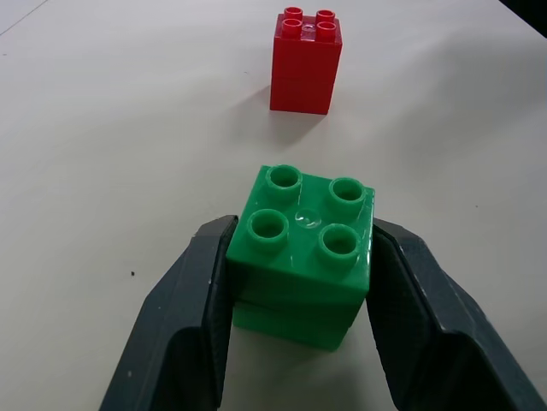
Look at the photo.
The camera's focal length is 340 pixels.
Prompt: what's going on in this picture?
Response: a dark two-fingered gripper has a green toy brick between its fingers, with a red toy brick standing on the pale surface beyond it.

Prompt: the green cube at pixel (303, 252) vs the red cube at pixel (305, 62), which is further away
Response: red cube

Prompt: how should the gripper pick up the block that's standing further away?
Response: open the fingers, line them up with two opposite flat sides, and squeeze gently so it doesn't tip over.

Prompt: Please report the distance between the lens and the spot at (265, 188). (Unit: inches)
Response: 3.5

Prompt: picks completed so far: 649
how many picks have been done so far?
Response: 649 picks

Prompt: Could you estimate how far the spot at (277, 156) is from the camera? (Unit: inches)
Response: 6.4

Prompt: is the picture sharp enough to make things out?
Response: yeah, it's a bit soft and grainy, but everything's easy to make out.

